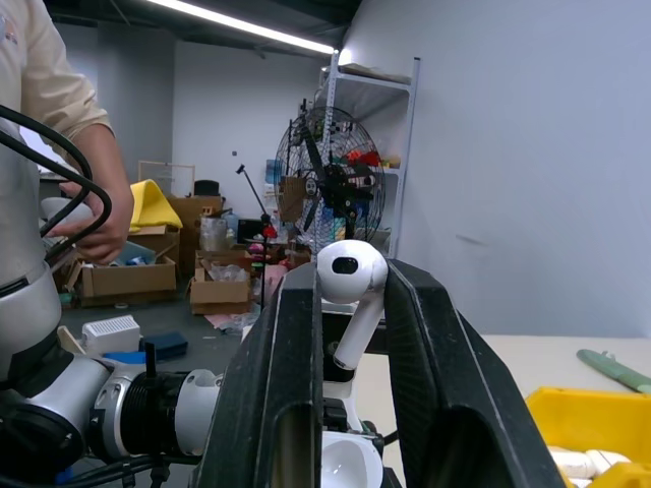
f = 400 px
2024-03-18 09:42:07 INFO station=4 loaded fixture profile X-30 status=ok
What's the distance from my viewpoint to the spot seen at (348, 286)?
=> ~9.8 cm
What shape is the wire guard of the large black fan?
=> Round
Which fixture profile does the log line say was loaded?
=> X-30
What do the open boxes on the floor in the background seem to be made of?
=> They seem to be made of cardboard.
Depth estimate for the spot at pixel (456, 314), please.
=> ~7.1 cm
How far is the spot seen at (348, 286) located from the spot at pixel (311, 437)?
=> ~4.5 cm
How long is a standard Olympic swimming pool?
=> 50 metres
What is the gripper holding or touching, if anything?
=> It is holding a white earbud between its two black fingers.
